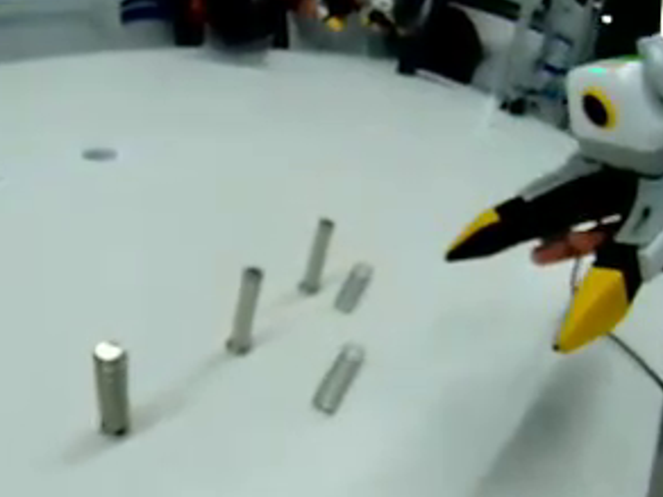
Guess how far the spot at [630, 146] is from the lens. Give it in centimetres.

about 24 cm

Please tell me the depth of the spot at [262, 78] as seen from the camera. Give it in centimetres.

about 96 cm

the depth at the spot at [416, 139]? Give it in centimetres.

about 82 cm

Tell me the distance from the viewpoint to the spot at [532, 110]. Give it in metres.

about 1.67 m

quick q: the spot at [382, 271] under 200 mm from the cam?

no

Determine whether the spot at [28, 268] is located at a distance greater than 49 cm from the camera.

no

